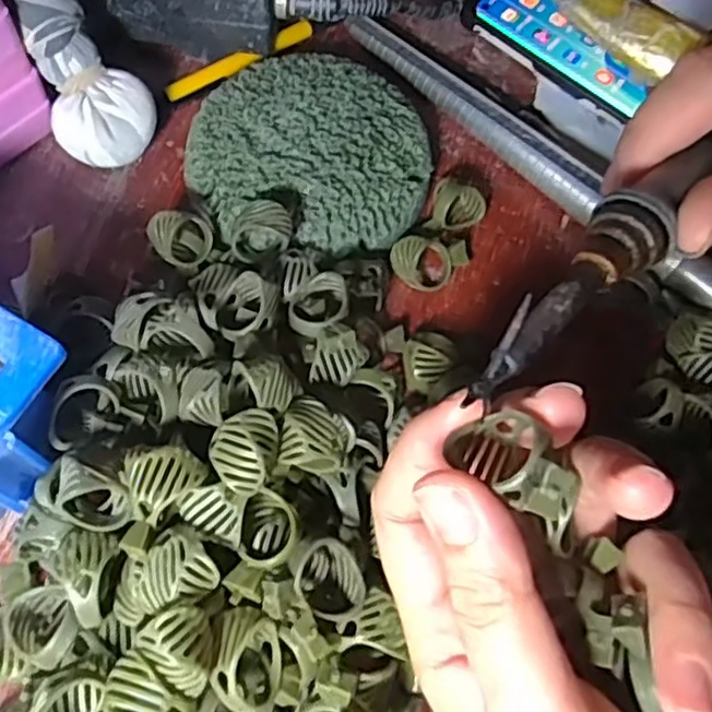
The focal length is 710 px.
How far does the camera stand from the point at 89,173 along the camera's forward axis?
299 millimetres

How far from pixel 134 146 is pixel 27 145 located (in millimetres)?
54

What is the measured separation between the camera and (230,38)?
0.308 metres

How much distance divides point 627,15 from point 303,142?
13.2 cm

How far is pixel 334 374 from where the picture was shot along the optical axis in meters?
0.258

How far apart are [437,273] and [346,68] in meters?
0.103

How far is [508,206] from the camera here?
32.3cm

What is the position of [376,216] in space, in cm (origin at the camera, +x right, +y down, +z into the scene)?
(0.7, -6.0, 28.9)

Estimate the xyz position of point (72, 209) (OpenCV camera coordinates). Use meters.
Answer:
(-0.126, -0.066, 0.295)

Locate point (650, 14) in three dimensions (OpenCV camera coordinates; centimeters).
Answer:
(9.0, -10.7, 21.3)

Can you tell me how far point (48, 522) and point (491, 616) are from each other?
0.132m

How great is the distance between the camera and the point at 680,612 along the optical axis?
0.608 feet

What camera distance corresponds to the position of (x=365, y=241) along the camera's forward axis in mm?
290

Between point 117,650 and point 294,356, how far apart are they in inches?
4.10

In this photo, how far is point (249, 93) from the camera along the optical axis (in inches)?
11.66

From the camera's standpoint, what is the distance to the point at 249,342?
0.805ft

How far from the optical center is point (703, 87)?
0.199 m
